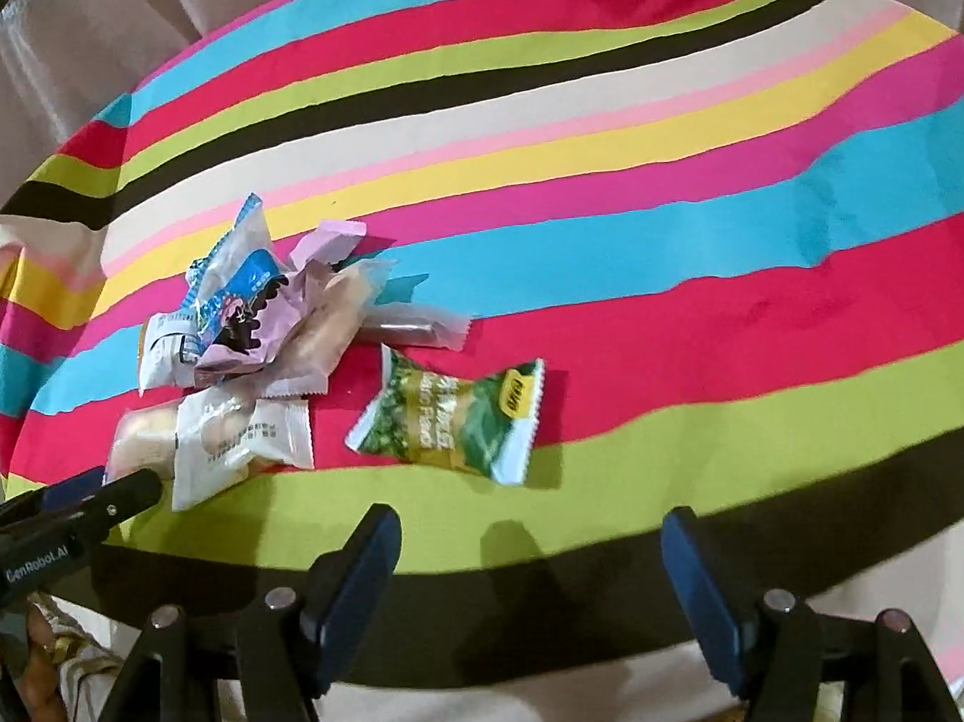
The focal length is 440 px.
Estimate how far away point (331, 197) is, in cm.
27.0
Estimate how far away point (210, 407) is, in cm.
16.9
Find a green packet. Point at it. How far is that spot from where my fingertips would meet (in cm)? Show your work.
Where the fingertips would meet: at (536, 518), depth ≈ 12.9 cm
Green packet: at (455, 415), depth ≈ 15.2 cm
Ahead = object depth - fingertip depth = 15.2 - 12.9 = 2.3 cm
Right of the fingertips ≈ -2.8 cm
Down from the fingertips ≈ -3.0 cm
Straight-line distance = sqrt(ahead^2 + right^2 + down^2) = sqrt(2.3^2 + (-2.8)^2 + (-3.0)^2) = 4.7 cm
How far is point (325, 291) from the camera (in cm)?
17.4
